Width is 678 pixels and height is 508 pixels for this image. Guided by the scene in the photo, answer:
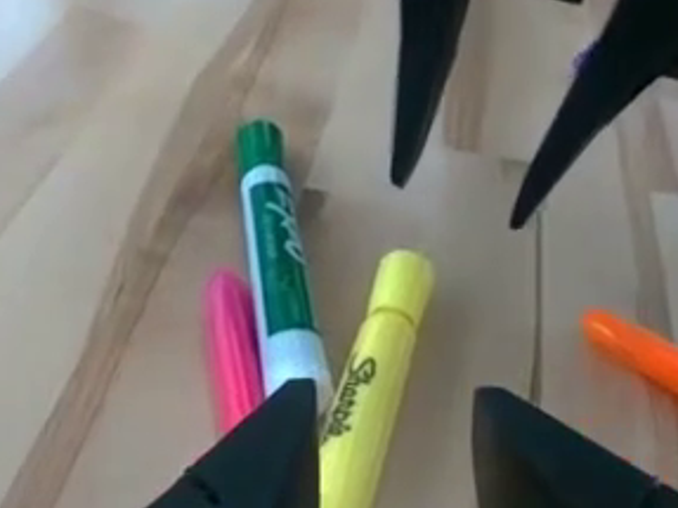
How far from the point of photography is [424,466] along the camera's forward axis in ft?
0.67

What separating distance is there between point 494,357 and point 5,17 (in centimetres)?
26.3

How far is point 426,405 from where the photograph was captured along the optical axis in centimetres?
21.7

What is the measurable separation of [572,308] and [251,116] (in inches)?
5.72

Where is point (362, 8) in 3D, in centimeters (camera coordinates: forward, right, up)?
(38.7, 1.2, 12.3)

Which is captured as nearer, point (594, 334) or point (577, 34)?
point (594, 334)

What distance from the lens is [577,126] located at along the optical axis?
20.6cm

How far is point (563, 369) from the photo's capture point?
0.763 feet

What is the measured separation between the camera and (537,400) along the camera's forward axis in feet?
0.73

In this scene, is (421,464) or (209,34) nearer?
(421,464)

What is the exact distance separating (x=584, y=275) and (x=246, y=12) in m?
0.21

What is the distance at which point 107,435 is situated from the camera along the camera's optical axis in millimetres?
198

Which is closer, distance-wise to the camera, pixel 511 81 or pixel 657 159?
pixel 657 159

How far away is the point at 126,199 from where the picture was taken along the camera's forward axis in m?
0.27

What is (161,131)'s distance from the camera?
0.29 m

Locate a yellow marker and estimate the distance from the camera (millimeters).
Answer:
(364, 421), 189 millimeters

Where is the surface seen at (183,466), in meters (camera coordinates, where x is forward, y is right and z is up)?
(0.194, -0.040, -0.055)

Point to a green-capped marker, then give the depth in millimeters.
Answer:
(272, 254), 229 millimeters

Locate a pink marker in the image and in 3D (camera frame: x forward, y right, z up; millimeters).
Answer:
(230, 350), at (212, -30, -27)

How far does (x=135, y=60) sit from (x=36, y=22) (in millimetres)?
53
